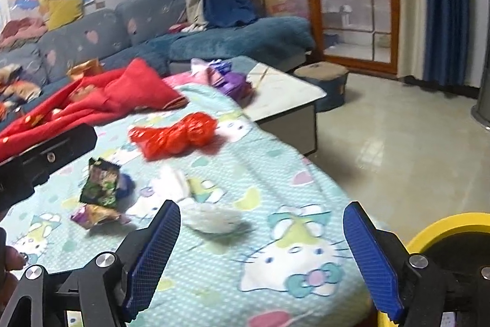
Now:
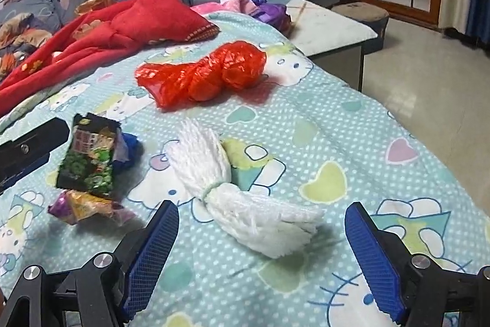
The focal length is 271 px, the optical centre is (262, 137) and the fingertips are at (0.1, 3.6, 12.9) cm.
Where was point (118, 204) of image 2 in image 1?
[120, 214]
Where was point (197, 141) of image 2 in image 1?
[171, 177]
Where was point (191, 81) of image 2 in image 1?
[167, 139]
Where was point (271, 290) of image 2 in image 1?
[211, 255]
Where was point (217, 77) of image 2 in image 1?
[184, 137]
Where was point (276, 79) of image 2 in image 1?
[225, 138]
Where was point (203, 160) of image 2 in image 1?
[175, 188]
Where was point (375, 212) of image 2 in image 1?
[274, 212]
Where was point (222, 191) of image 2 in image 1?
[184, 202]
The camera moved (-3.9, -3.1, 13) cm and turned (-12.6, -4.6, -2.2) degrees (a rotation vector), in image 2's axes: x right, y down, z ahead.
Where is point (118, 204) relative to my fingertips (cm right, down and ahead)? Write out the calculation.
Same point in image 1: (120, 214)
Lens distortion: too large to triangulate
Depth ≈ 17.6 cm
Right of the camera ≈ -10.7 cm
Down from the camera ≈ 5.0 cm
From the fingertips = (right, down, depth) - fingertips = (-10.7, 5.0, 17.6) - (0.1, 3.6, 12.9) = (-10.8, 1.4, 4.7) cm
Between the fingers? no
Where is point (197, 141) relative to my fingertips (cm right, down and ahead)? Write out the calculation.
Same point in image 1: (171, 177)
Lens distortion: too large to triangulate
Depth ≈ 20.8 cm
Right of the camera = (x - centre x) · depth / focal length = (197 - 262) · 20.8 / 271 = -5.0 cm
Down from the camera = (y - centre y) · depth / focal length = (141 - 137) · 20.8 / 271 = 0.3 cm
From the fingertips = (right, down, depth) - fingertips = (-5.0, 0.3, 20.8) - (0.1, 3.6, 12.9) = (-5.1, -3.3, 7.9) cm
Between the fingers? no
